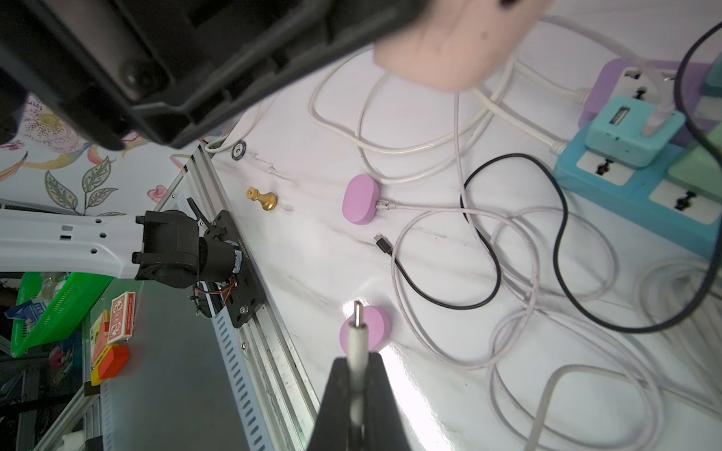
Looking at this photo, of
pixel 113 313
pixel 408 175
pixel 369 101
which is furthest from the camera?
pixel 113 313

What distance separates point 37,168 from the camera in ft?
1.553

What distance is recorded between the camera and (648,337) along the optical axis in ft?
0.702

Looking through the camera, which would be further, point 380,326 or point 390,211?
point 390,211

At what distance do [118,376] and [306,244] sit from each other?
535 mm

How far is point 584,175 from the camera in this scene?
0.758 feet

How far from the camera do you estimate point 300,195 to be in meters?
0.418

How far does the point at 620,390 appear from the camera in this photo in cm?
21.5

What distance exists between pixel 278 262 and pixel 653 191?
398 mm

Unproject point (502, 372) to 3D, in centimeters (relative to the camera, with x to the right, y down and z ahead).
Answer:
(12.5, 12.1, 25.1)

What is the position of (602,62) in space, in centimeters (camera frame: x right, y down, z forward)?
(22.9, -14.5, 27.0)

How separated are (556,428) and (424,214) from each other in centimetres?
20.3

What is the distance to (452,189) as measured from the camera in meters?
0.309

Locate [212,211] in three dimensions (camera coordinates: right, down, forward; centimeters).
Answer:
(-29.1, -2.7, 51.8)

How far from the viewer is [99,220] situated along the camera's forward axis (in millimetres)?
299

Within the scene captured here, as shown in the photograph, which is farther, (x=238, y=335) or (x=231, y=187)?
(x=231, y=187)

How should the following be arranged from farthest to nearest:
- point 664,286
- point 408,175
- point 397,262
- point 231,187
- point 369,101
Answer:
point 231,187, point 369,101, point 408,175, point 397,262, point 664,286

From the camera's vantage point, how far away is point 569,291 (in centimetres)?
23.5

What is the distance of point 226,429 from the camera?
15.12 inches

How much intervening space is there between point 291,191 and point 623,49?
40.5 centimetres

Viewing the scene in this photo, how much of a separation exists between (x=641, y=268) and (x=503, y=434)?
6.56 inches

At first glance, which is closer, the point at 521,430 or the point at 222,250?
the point at 521,430

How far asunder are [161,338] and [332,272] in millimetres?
401
